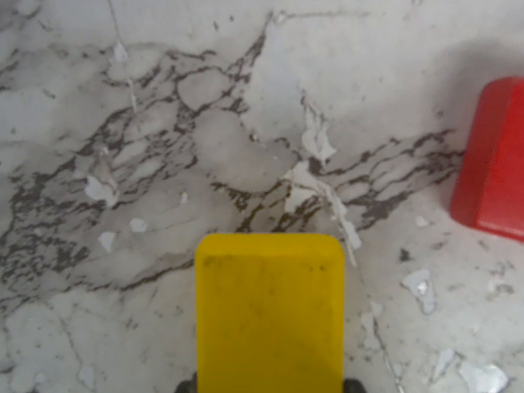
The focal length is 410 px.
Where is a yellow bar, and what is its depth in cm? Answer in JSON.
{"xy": [267, 278], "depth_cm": 7.9}
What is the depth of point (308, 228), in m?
0.100
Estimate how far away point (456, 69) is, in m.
0.094
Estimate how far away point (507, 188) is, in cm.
8.1
